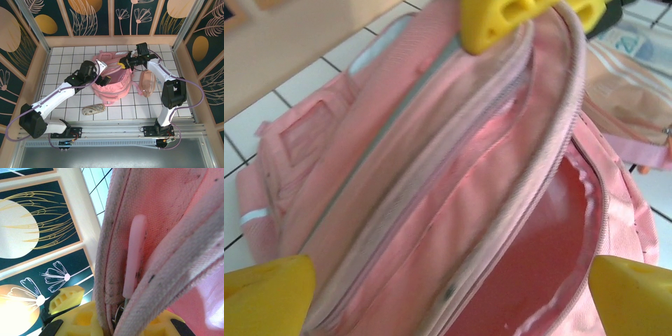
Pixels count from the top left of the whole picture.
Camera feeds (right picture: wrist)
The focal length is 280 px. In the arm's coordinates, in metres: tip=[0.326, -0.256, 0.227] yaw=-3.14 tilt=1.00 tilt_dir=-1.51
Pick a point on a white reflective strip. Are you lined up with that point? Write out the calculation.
White reflective strip: at (252, 215)
Where the gripper would land if it went straight down: (454, 279)
Gap right in the image ≈ -0.258 m
Gap up in the image ≈ 0.102 m
Image right, in the arm's axes = (cos(yaw), sin(yaw)) = (cos(-3.14), sin(-3.14)) = (-1.000, -0.002)
Image up, in the arm's axes = (-sin(yaw), cos(yaw)) = (0.002, -1.000)
Move = gap right × image right + gap up × image up = -0.258 × (-1.000, -0.002) + 0.102 × (0.002, -1.000) = (0.258, -0.101) m
Goal = tip + move = (0.326, -0.256) + (0.258, -0.101) = (0.584, -0.357) m
Length of the move = √(0.258² + (-0.101)²) = 0.277 m
Lined up (within 0.02 m)? 0.277 ≥ 0.02, so no
